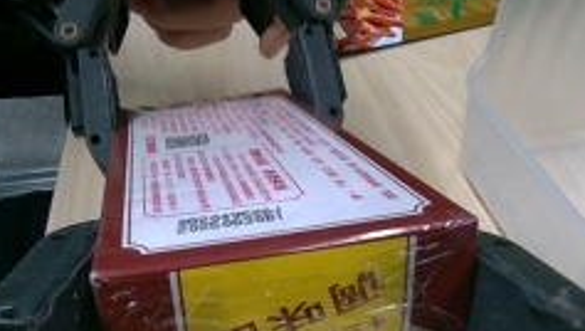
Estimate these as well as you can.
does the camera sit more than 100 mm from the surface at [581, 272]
yes
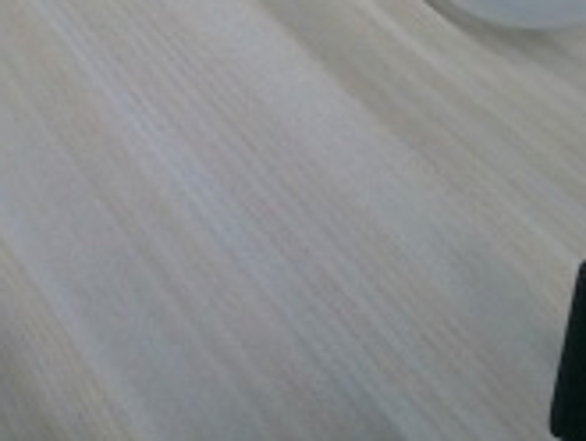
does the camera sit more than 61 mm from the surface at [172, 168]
yes
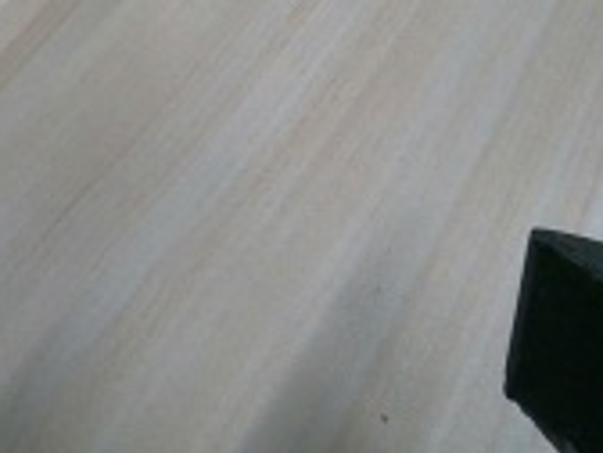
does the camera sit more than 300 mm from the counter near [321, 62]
no
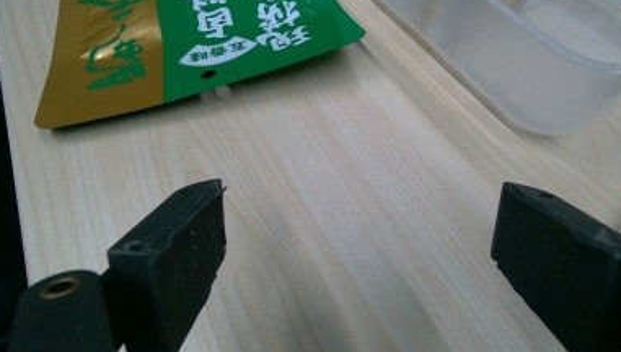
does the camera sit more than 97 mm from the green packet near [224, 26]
yes
